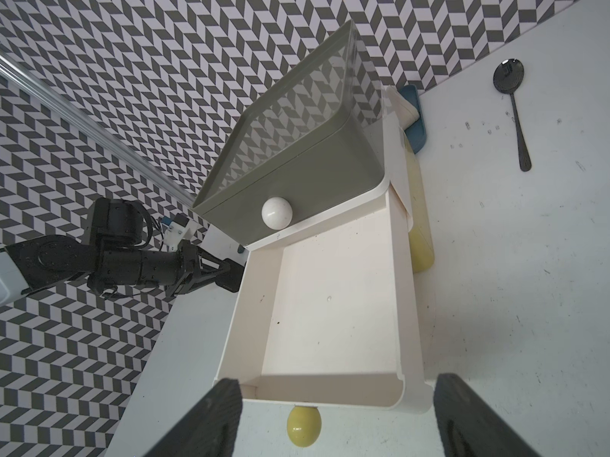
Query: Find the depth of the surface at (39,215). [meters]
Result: approx. 0.617 meters
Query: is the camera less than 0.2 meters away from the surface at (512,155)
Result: no
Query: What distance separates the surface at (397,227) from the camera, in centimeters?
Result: approx. 22.2 centimeters
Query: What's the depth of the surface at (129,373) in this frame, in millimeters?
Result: approx. 645 millimeters
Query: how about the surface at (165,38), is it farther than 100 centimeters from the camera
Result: no
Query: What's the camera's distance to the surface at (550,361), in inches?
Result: approx. 7.6 inches
